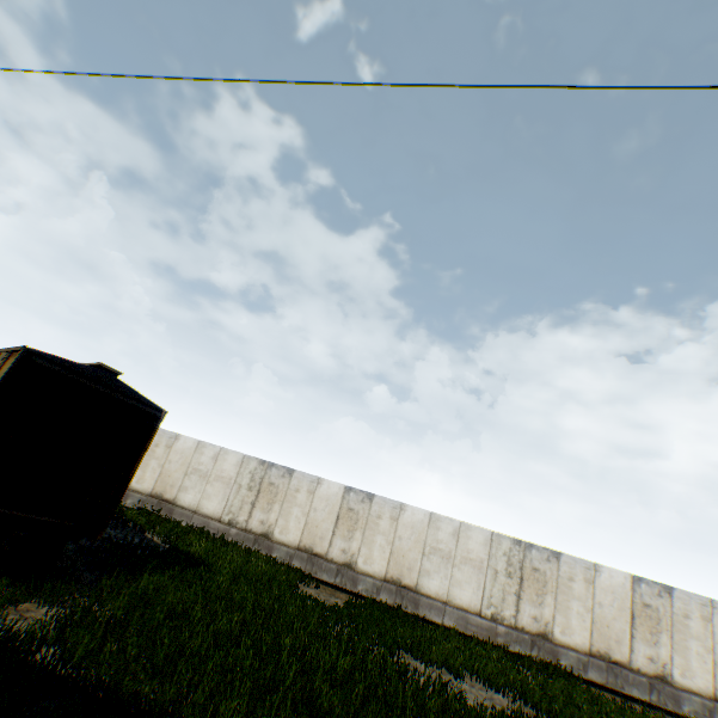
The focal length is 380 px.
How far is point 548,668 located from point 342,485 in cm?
911

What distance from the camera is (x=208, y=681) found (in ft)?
18.4

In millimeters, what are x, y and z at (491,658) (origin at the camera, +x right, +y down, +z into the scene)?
(3763, 8629, 10899)

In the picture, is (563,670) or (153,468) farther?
(153,468)

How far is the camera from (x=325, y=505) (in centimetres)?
1619

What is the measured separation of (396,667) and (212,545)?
25.9 ft

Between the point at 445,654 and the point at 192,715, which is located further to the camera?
the point at 445,654

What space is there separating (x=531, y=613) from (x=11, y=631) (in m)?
15.0

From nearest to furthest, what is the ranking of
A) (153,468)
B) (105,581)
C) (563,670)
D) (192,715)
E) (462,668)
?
(192,715) → (105,581) → (462,668) → (563,670) → (153,468)

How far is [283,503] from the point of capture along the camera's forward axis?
16456 millimetres

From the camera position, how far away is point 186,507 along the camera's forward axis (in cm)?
1695

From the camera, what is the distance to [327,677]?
7147 mm

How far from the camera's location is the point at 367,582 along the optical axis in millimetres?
14894

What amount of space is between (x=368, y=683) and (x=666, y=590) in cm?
1239

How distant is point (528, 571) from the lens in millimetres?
14363

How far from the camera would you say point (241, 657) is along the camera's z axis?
6896 millimetres

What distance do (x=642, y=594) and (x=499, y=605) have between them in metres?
4.96

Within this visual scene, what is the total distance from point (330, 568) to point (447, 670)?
6102 mm

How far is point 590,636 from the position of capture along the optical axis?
528 inches

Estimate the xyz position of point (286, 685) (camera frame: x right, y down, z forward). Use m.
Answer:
(-1.18, 5.35, 6.22)

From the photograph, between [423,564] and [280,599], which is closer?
[280,599]

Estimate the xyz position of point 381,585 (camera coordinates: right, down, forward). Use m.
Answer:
(0.87, 8.91, 14.79)

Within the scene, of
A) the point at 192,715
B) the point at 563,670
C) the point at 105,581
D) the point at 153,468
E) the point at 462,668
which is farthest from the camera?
the point at 153,468
